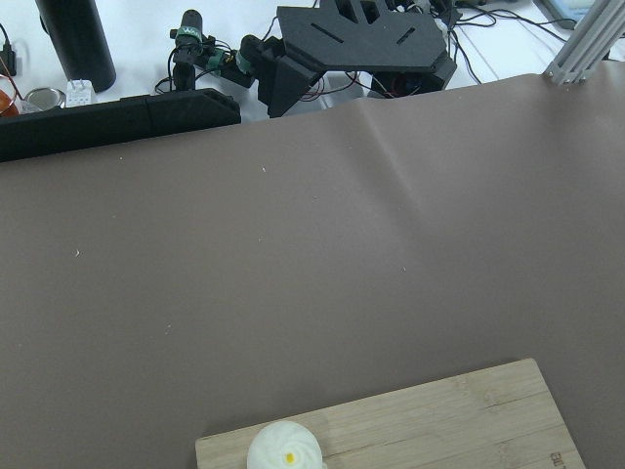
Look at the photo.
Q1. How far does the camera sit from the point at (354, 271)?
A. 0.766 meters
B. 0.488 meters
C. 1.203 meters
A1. B.

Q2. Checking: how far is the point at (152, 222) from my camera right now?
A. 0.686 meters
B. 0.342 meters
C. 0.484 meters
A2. C.

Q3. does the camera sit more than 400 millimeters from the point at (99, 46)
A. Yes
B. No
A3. A.

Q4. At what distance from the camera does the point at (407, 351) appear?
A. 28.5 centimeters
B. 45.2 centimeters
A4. B.

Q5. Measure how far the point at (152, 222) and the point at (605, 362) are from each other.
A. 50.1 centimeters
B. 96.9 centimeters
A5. A.

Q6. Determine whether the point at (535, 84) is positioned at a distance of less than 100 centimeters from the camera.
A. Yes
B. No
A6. A.

